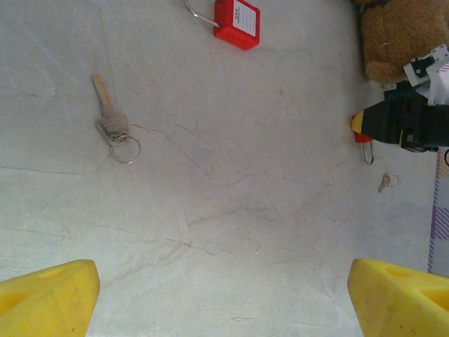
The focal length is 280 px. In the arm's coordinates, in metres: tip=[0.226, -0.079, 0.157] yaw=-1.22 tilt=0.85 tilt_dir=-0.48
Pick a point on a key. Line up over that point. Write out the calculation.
Key: pixel (113, 123)
Spot straight below the gripper: (97, 230)
Error right in the image ≈ 0.008 m
Error up in the image ≈ 0.080 m
Image right, in the arm's axes = (cos(yaw), sin(yaw)) = (cos(-1.22), sin(-1.22)) = (0.344, -0.939)
Image up, in the arm's axes = (-sin(yaw), cos(yaw)) = (0.939, 0.344)
Move = error right × image right + error up × image up = 0.008 × (0.344, -0.939) + 0.080 × (0.939, 0.344) = (0.078, 0.020) m
Target = tip + move = (0.226, -0.079) + (0.078, 0.020) = (0.304, -0.059) m
Distance to move = √(0.078² + 0.020²) = 0.081 m
Lined up before moving (within 0.02 m)? 0.081 ≥ 0.02, so no
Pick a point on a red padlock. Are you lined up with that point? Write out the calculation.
Red padlock: pixel (236, 24)
Spot straight below the gripper: (97, 230)
Error right in the image ≈ 0.111 m
Error up in the image ≈ 0.187 m
Image right, in the arm's axes = (cos(yaw), sin(yaw)) = (cos(-1.22), sin(-1.22)) = (0.344, -0.939)
Image up, in the arm's axes = (-sin(yaw), cos(yaw)) = (0.939, 0.344)
Move = error right × image right + error up × image up = 0.111 × (0.344, -0.939) + 0.187 × (0.939, 0.344) = (0.214, -0.040) m
Target = tip + move = (0.226, -0.079) + (0.214, -0.040) = (0.440, -0.119) m
Distance to move = √(0.214² + (-0.040)²) = 0.218 m
Lined up (within 0.02 m)? 0.218 ≥ 0.02, so no
